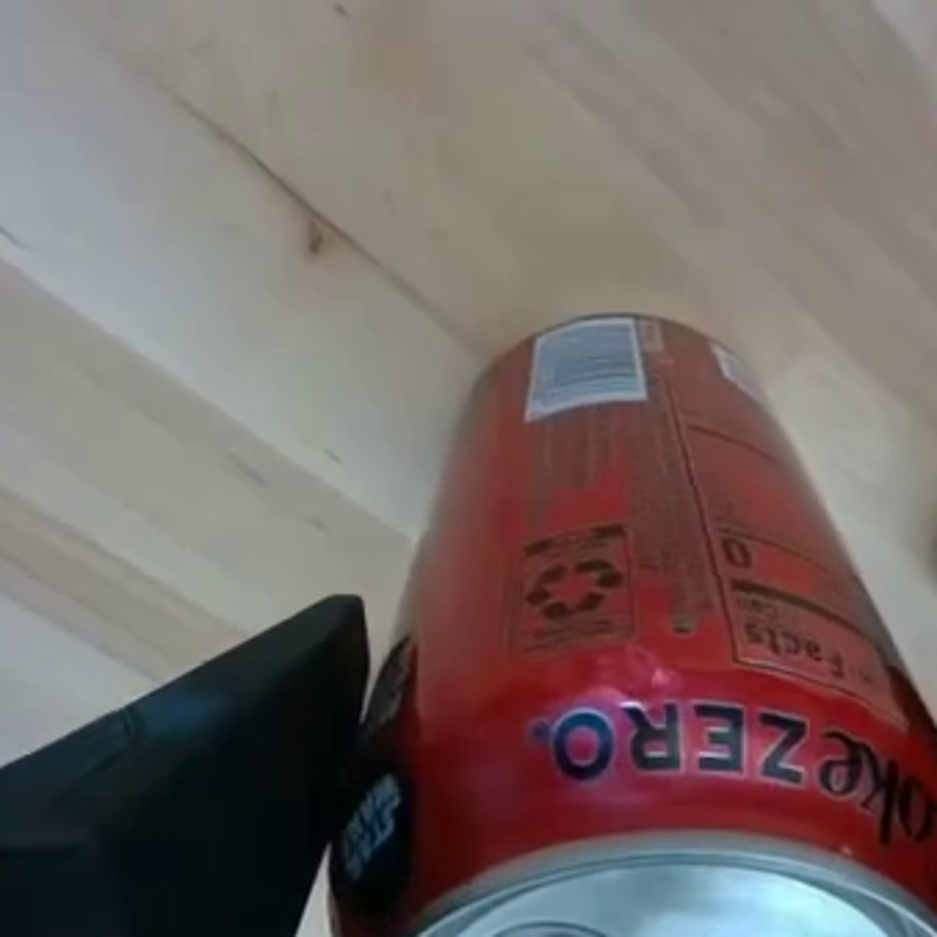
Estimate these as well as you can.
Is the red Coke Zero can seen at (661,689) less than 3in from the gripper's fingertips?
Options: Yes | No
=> Yes
